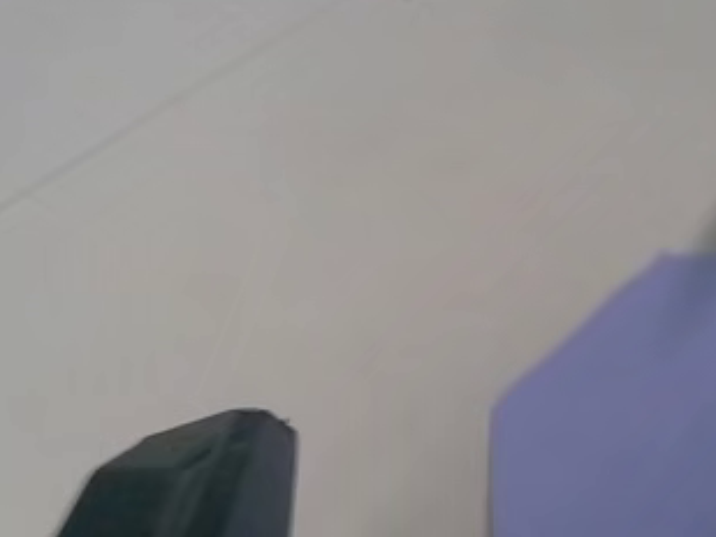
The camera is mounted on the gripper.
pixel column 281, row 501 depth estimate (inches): 3.7
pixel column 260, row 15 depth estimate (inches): 14.5
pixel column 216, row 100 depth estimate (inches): 12.7
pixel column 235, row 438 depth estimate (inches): 3.3
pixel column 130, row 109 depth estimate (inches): 12.7
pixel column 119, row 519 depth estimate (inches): 2.7
